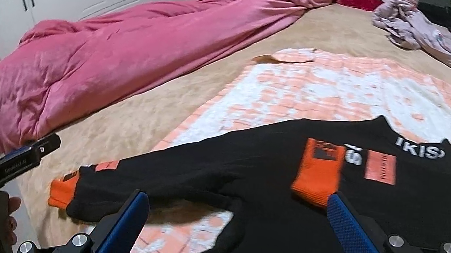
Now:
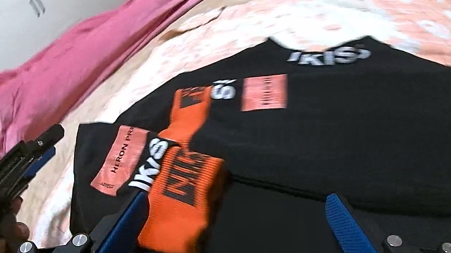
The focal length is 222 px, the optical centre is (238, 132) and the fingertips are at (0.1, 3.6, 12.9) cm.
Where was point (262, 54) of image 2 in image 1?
[378, 130]
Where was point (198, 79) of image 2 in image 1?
[319, 130]
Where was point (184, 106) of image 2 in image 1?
[317, 157]
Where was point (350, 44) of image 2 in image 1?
[436, 145]
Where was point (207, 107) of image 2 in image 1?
[341, 167]
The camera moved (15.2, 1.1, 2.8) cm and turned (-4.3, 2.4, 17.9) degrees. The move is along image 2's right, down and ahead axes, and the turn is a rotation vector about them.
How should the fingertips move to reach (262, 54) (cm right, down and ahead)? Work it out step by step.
Same point in image 1: (378, 130)
Lens distortion: too large to triangulate
Depth by eye ≈ 25.9 cm
Right of the camera ≈ 3.0 cm
Down from the camera ≈ -9.6 cm
From the fingertips = (right, down, depth) − fingertips = (3.0, -9.6, 25.9) − (0.1, 3.6, 12.9) = (2.9, -13.2, 13.0) cm
If I closed now, would that point be between the fingertips? no
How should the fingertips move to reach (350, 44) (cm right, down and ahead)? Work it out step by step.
Same point in image 1: (436, 145)
Lens distortion: too large to triangulate
Depth by eye ≈ 21.8 cm
Right of the camera ≈ 12.9 cm
Down from the camera ≈ -10.1 cm
From the fingertips = (right, down, depth) − fingertips = (12.9, -10.1, 21.8) − (0.1, 3.6, 12.9) = (12.8, -13.7, 8.9) cm
If I closed now, would that point be between the fingertips? no
